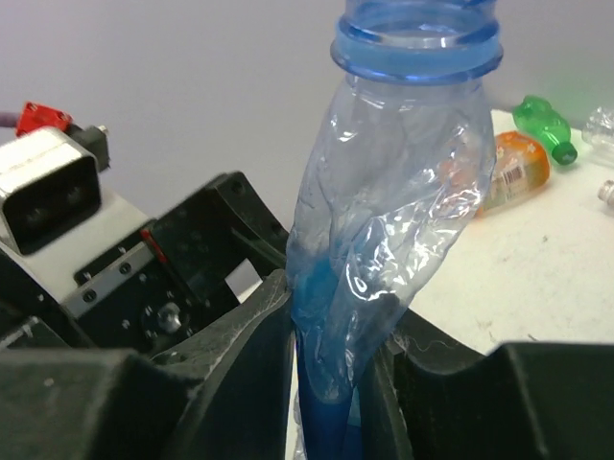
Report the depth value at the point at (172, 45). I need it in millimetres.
571
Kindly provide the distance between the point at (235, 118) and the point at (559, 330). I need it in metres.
0.52
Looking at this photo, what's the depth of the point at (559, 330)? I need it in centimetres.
44
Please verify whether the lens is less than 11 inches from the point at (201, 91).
no
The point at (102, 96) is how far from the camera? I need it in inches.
22
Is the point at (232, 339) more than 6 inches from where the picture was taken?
no
